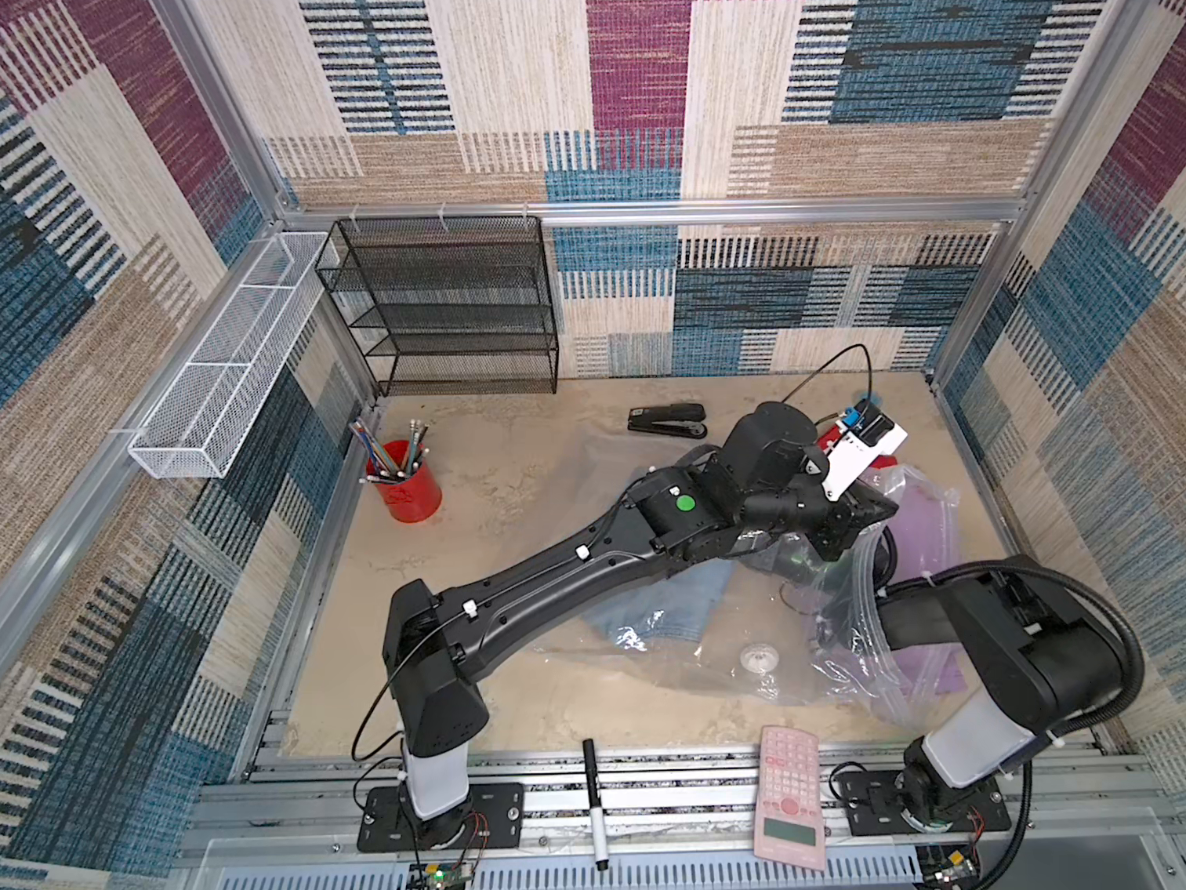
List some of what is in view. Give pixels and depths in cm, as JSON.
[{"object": "lilac folded garment", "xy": [929, 534], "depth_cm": 77.3}, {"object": "blue folded garment", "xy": [677, 607], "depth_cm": 81.0}, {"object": "clear plastic vacuum bag", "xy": [779, 615], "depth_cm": 79.7}, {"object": "red pen cup", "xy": [415, 497], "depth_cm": 98.3}, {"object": "black stapler", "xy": [649, 419], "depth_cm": 112.7}, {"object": "pink calculator", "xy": [788, 770], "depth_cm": 76.7}]
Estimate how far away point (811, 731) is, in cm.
81.0
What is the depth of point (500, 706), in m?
0.837
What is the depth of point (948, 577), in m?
0.581
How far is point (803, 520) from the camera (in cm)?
55.7
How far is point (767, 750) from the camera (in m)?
0.788
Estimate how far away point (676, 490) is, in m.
0.508
